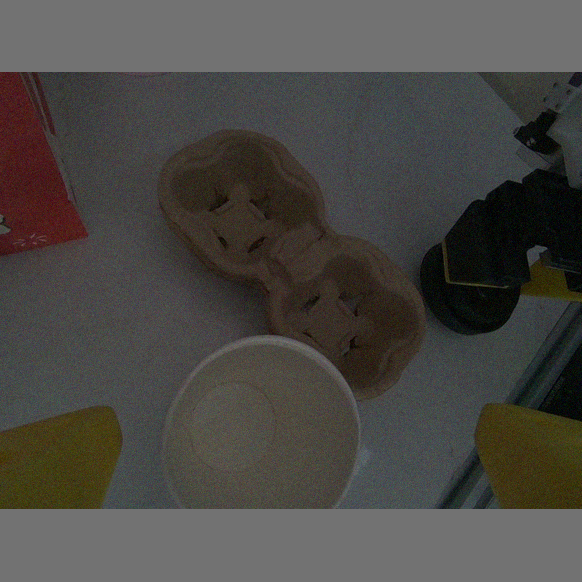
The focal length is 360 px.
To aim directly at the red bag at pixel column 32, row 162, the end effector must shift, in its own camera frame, up.
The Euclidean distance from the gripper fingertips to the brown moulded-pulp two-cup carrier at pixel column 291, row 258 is 16.1 cm.
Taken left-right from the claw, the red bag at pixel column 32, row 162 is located 13.2 cm to the left.
